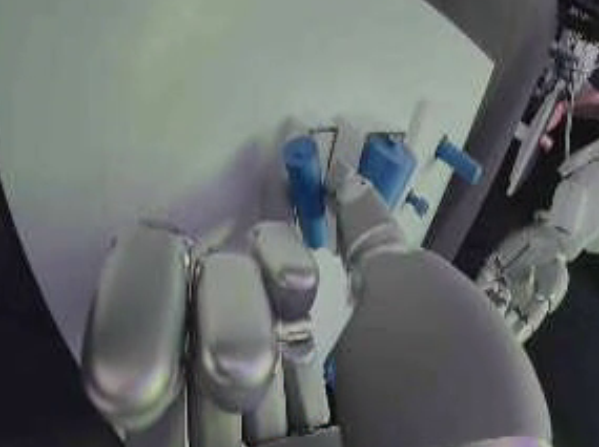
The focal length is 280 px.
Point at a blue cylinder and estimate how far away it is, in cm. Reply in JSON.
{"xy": [387, 162], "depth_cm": 14.3}
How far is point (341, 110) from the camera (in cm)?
14.3
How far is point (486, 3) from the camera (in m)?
0.192
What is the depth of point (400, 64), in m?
0.156
